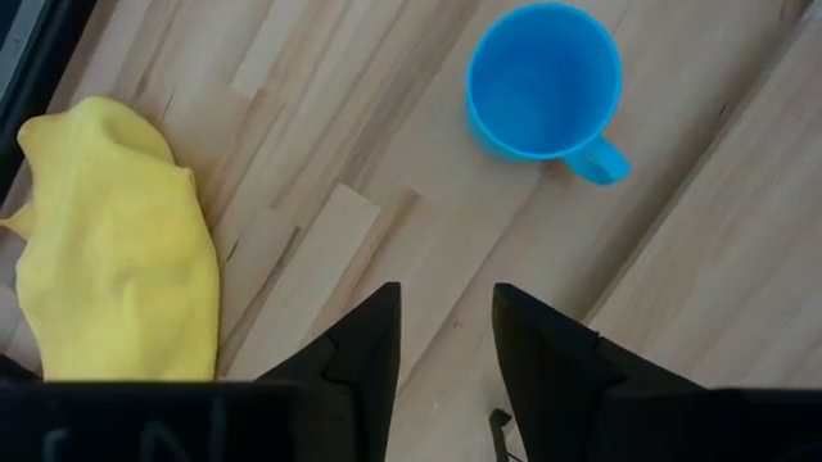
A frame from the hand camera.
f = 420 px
If I widen the canvas only on the side opposite where the handle lies relative to the gripper, do I extend the right or left edge?
=> left
If a horizontal line sweeps down the photo from its top edge, which would it touch first, the blue mug or the handle?
=> the blue mug
